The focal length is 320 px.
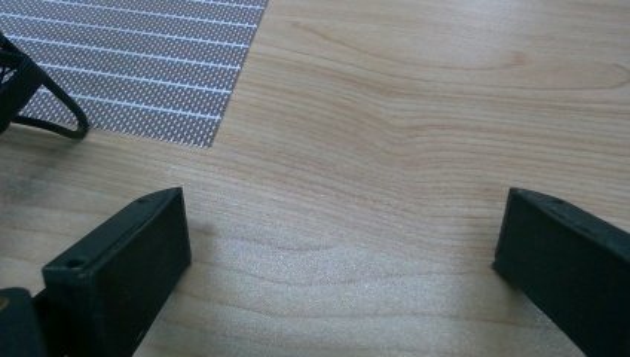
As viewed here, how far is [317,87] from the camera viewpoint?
12.7 centimetres

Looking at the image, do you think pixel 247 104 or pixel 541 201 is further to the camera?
pixel 247 104

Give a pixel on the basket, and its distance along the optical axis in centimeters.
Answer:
(28, 89), 8.8 centimeters

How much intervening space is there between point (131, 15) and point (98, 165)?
7.8cm

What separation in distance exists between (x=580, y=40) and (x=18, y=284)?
0.23 meters

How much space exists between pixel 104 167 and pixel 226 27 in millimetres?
78

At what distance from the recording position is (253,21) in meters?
0.14

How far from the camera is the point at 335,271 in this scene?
0.10 m

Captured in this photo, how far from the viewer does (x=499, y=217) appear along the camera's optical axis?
4.07 inches

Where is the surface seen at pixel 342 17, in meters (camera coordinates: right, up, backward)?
(0.013, 0.073, -0.145)

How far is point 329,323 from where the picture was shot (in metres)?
0.09

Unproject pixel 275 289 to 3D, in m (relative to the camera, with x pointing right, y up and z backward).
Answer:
(-0.011, -0.032, -0.093)

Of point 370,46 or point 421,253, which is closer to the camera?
point 421,253

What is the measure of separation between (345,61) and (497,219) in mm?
82

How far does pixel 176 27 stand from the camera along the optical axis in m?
0.14

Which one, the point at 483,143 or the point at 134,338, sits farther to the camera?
the point at 483,143

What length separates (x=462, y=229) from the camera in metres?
0.10

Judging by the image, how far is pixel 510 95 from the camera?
0.412ft
